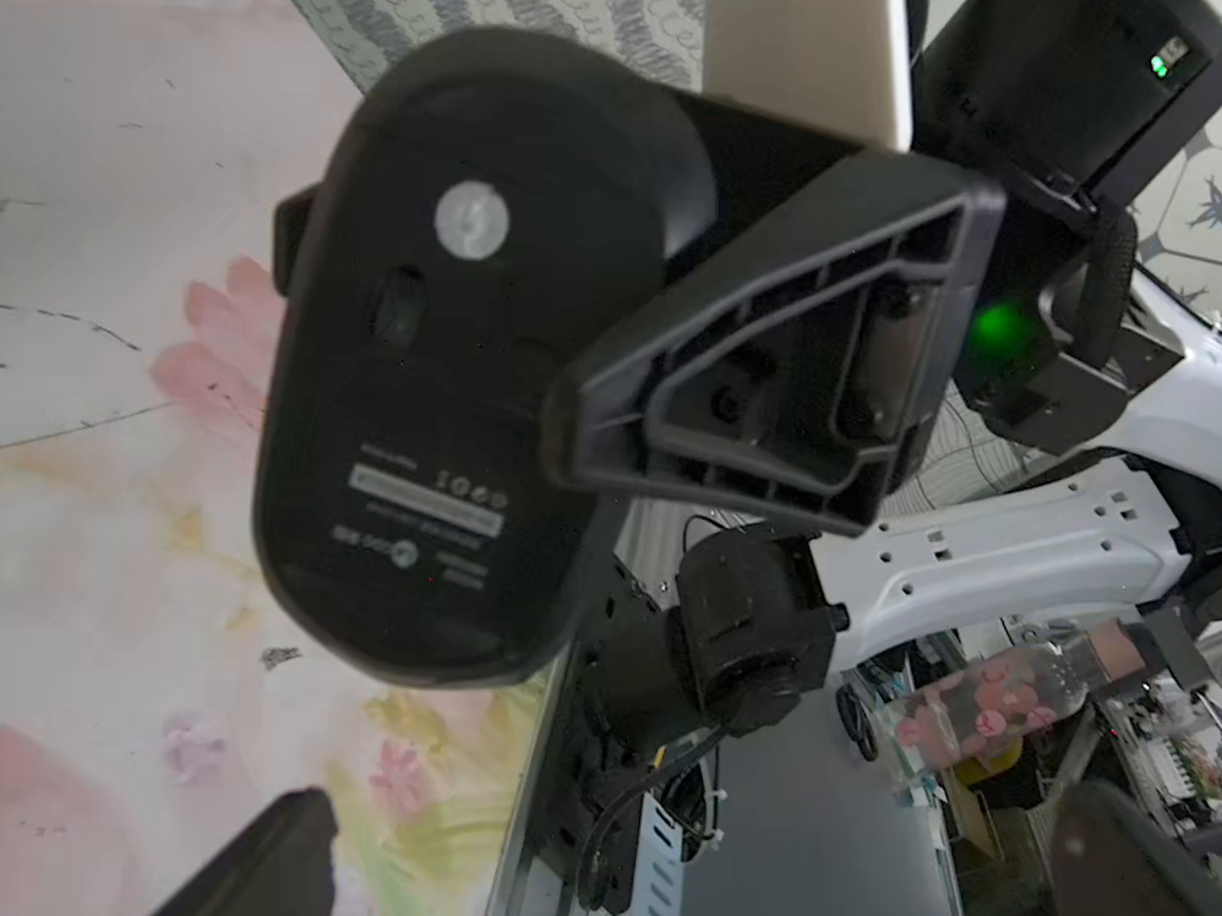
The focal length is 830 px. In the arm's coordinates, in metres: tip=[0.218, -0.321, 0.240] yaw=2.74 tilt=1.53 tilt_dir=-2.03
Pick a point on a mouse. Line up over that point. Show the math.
Mouse: at (426, 363)
Spot straight below the gripper: below the picture
Error right in the picture: about -0.049 m
Error up in the picture: about 0.049 m
Picture right, in the arm's axes = (cos(yaw), sin(yaw)) = (cos(2.74), sin(2.74)) = (-0.920, 0.391)
Picture up, in the arm's axes = (-sin(yaw), cos(yaw)) = (-0.391, -0.920)
Move = error right * picture right + error up * picture up = -0.049 * (-0.920, 0.391) + 0.049 * (-0.391, -0.920) = (0.026, -0.064) m
New position = tip + move = (0.218, -0.321) + (0.026, -0.064) = (0.244, -0.385) m
Distance to move = sqrt(0.026^2 + (-0.064)^2) = 0.069 m
Already lined up (within 0.02 m)? 0.069 >= 0.02, so no
